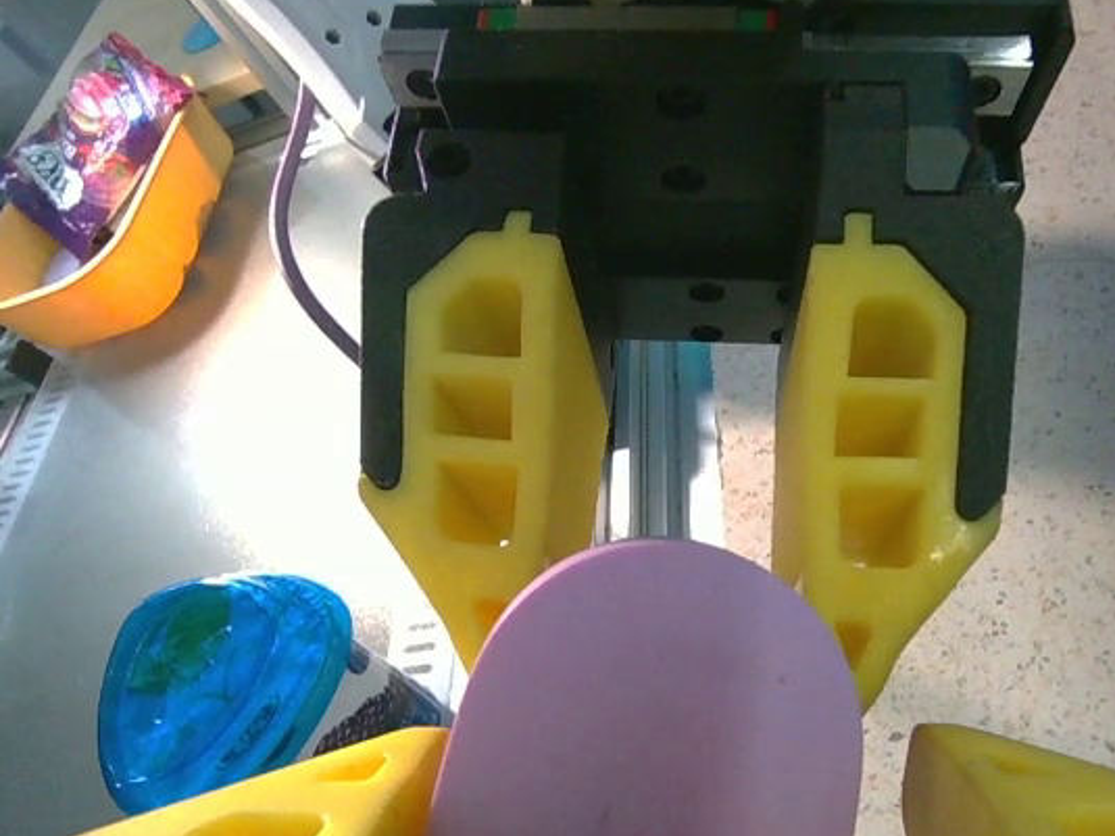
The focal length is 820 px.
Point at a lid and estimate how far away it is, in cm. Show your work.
Pixel: (224, 670)
Endpoints: (98, 719), (351, 635)
Span in the image = sqrt((351 - 98)^2 + (719 - 635)^2) = 267 px
True span ≈ 10.0 cm
Depth = focal length * true span / span in the image = 820 * 10.0 / 267 = 30.7 cm
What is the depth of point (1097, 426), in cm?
34.2
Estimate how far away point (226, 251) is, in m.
0.659
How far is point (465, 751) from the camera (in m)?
0.082
